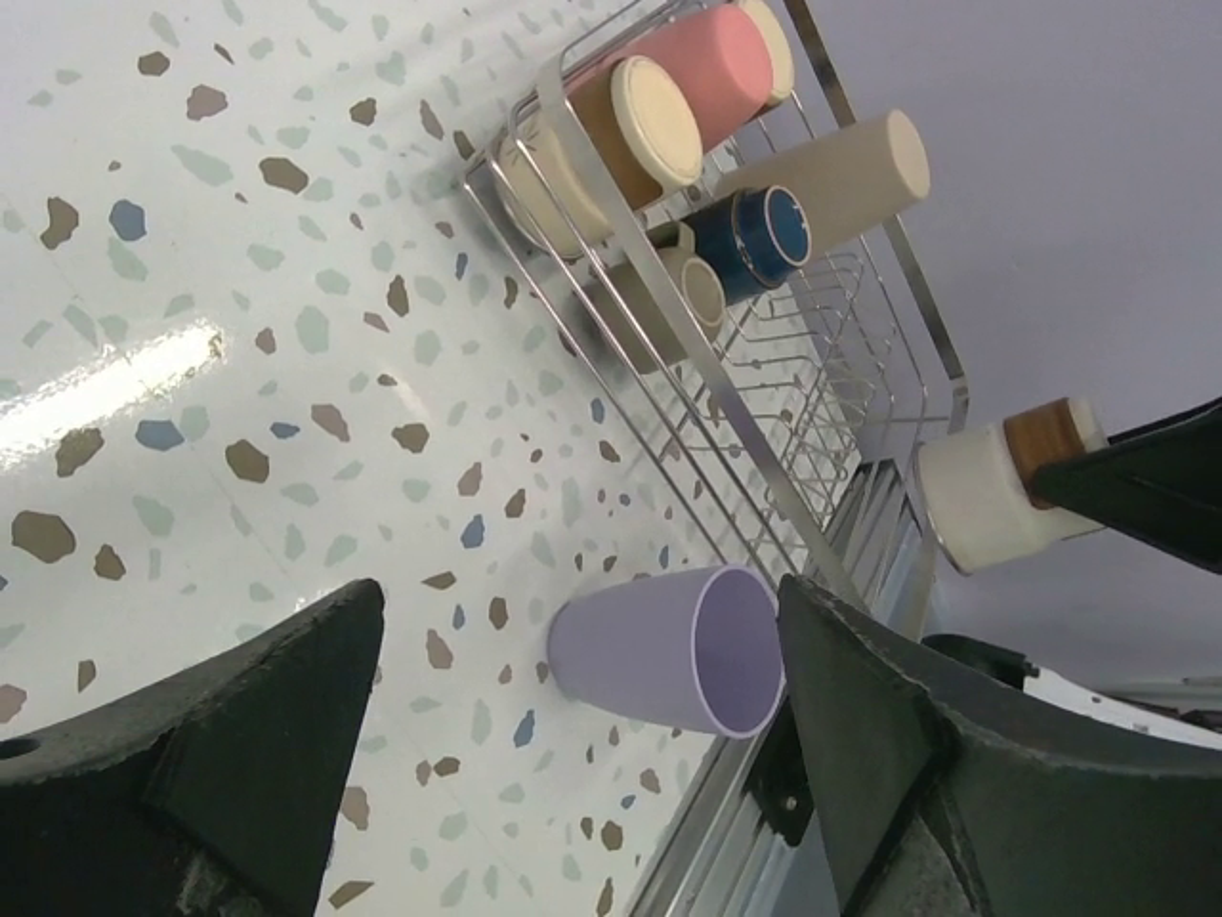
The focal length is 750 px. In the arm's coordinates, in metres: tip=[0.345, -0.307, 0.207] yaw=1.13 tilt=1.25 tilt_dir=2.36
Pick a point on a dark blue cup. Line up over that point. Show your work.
Dark blue cup: at (753, 237)
Spot straight below the gripper: (225, 622)
Gap right in the picture ≈ 0.227 m
Gap up in the picture ≈ 0.224 m
Picture right, in the arm's axes = (cos(yaw), sin(yaw)) = (cos(1.13), sin(1.13)) = (0.427, 0.904)
Picture up, in the arm's axes = (-sin(yaw), cos(yaw)) = (-0.904, 0.427)
Move = gap right × picture right + gap up × picture up = 0.227 × (0.427, 0.904) + 0.224 × (-0.904, 0.427) = (-0.106, 0.301) m
New position = tip + move = (0.345, -0.307) + (-0.106, 0.301) = (0.239, -0.006) m
Distance to move = √((-0.106)² + 0.301²) = 0.319 m
Lined up before moving (within 0.02 m)? 0.319 ≥ 0.02, so no
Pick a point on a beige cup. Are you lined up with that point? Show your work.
Beige cup: at (854, 176)
Spot straight below the gripper: (225, 622)
Gap right in the picture ≈ 0.297 m
Gap up in the picture ≈ 0.287 m
Picture right, in the arm's axes = (cos(yaw), sin(yaw)) = (cos(1.13), sin(1.13)) = (0.427, 0.904)
Picture up, in the arm's axes = (-sin(yaw), cos(yaw)) = (-0.904, 0.427)
Move = gap right × picture right + gap up × picture up = 0.297 × (0.427, 0.904) + 0.287 × (-0.904, 0.427) = (-0.133, 0.391) m
New position = tip + move = (0.345, -0.307) + (-0.133, 0.391) = (0.212, 0.084) m
Distance to move = √((-0.133)² + 0.391²) = 0.413 m
Lined up (within 0.02 m)? 0.413 ≥ 0.02, so no
